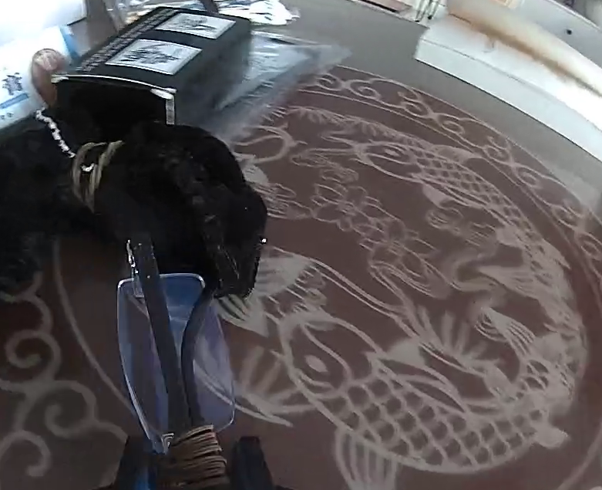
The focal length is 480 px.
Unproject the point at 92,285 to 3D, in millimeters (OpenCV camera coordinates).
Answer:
(-73, 13, 155)

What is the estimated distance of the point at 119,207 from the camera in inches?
5.44

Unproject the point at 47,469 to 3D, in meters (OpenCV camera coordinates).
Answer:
(-0.069, 0.062, 0.107)

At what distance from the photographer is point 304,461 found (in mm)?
127

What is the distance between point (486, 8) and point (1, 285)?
0.427 metres

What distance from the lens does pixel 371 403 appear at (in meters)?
0.145

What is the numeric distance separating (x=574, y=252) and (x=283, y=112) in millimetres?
177

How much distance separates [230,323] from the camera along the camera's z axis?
0.509 ft

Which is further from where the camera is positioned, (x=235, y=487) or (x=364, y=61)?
(x=364, y=61)

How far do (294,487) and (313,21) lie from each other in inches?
15.09

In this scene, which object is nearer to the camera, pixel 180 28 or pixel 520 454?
pixel 520 454

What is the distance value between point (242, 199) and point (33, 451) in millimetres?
101

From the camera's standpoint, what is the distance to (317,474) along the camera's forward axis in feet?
0.409

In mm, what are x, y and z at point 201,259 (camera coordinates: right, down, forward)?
(-30, 4, 143)

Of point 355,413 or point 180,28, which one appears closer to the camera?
point 355,413

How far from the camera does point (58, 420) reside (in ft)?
0.389

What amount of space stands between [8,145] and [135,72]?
61 millimetres

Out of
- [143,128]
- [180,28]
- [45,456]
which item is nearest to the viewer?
[45,456]

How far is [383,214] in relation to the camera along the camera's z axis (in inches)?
8.34

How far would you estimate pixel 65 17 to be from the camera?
32.8 centimetres

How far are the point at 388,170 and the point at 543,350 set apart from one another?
114mm

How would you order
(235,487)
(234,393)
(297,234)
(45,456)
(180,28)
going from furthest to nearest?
(180,28) > (297,234) > (234,393) > (45,456) > (235,487)

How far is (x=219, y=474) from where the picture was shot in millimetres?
102
